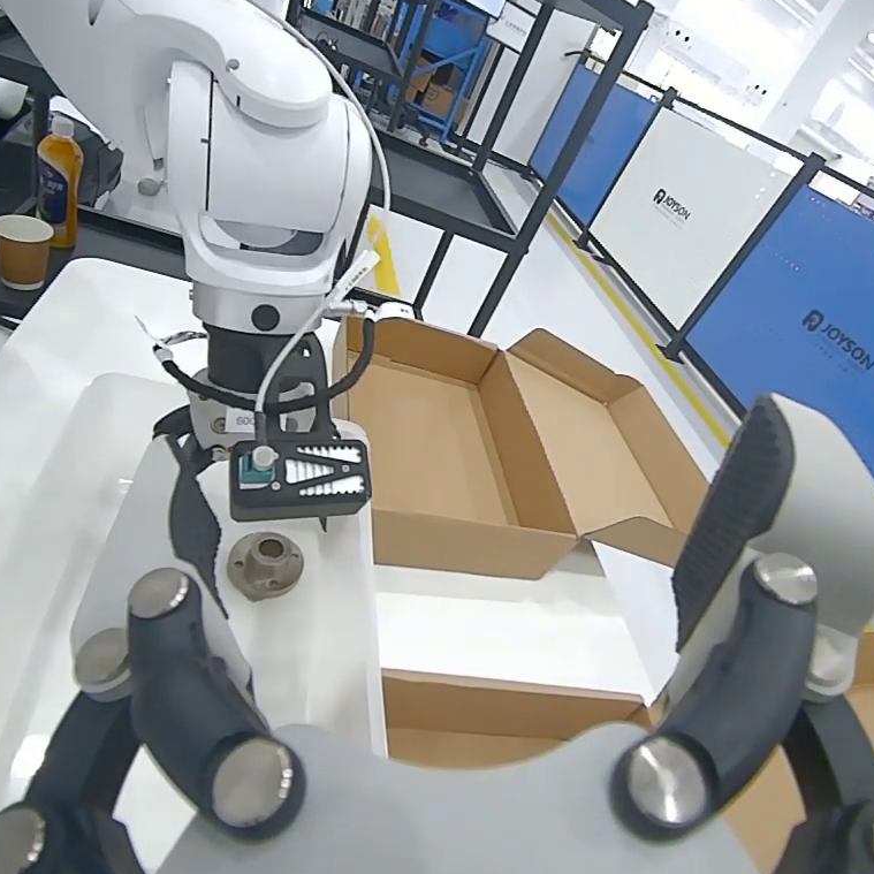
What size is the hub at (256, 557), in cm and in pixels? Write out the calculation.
Physical size ~ 5.1 cm
Edges: (239, 540), (289, 590)
Apparent size = sqrt((289 - 239)**2 + (590 - 540)**2) = 71 px
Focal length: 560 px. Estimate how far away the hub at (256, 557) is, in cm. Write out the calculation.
Depth = focal length * physical size / apparent size = 560 * 5.1 / 71 = 40.2 cm
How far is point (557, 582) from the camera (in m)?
0.507
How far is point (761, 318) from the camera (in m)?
2.396
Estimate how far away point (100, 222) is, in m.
0.867
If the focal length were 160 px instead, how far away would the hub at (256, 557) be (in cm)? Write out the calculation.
Depth = focal length * physical size / apparent size = 160 * 5.1 / 71 = 11.5 cm
